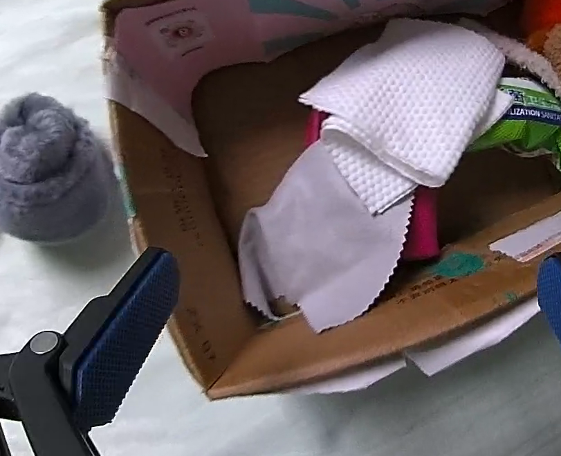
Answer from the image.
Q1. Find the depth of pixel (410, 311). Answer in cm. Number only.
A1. 15.9

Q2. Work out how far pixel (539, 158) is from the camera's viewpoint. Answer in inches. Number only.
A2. 8.1

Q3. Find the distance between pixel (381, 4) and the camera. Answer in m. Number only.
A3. 0.185

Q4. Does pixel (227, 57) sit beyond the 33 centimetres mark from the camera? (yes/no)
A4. No.

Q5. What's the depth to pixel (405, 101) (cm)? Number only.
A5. 16.1

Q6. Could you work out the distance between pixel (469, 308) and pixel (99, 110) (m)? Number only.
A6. 0.215

